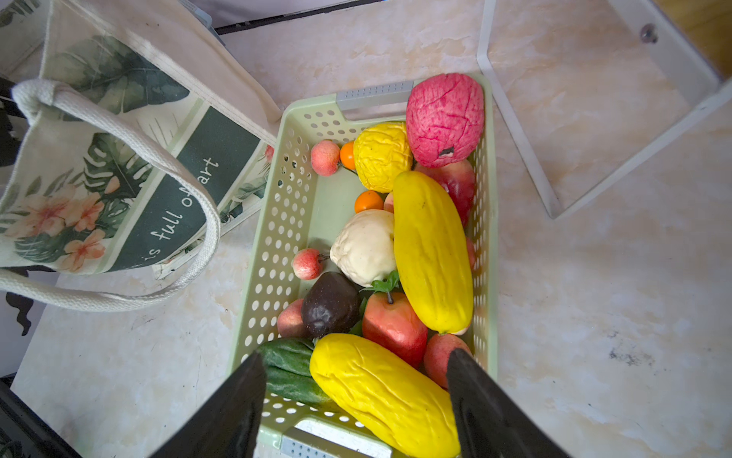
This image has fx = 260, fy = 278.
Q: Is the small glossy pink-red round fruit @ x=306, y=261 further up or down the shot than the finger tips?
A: up
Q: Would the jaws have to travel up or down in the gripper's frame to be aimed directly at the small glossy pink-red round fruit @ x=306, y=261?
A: down
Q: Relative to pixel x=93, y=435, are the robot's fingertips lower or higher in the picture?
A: higher
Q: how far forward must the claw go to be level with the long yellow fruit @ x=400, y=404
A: 40 mm
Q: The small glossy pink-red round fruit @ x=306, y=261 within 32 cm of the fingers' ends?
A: yep
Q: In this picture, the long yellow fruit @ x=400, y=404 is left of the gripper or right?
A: right
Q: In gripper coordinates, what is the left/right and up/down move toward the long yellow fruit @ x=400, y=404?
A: right by 32 mm and down by 98 mm
